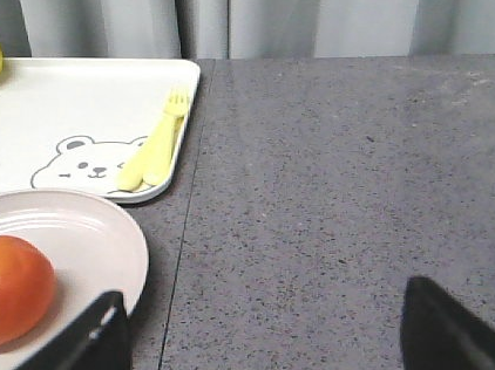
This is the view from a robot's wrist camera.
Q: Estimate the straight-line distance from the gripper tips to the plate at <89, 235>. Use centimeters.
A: 36.5 cm.
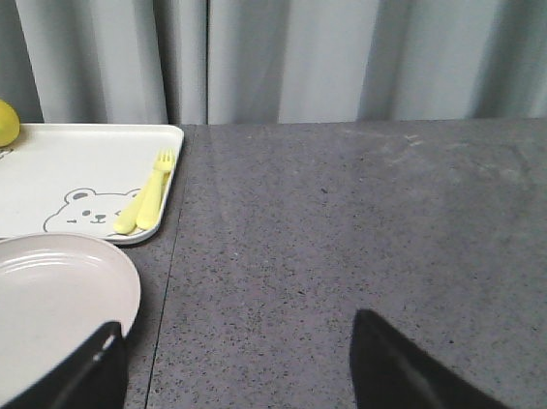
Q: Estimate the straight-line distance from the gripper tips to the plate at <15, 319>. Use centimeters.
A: 35.7 cm.
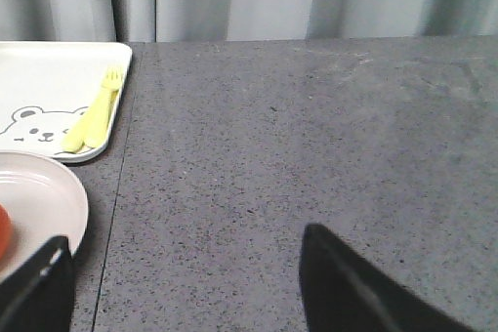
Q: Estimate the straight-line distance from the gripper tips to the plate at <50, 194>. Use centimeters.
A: 35.2 cm.
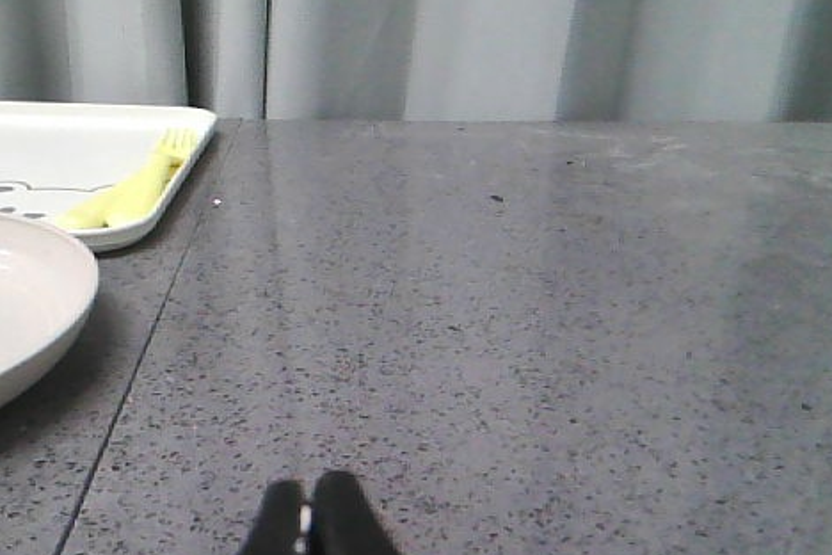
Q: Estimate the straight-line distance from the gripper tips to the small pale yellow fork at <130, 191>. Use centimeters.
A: 39.0 cm.
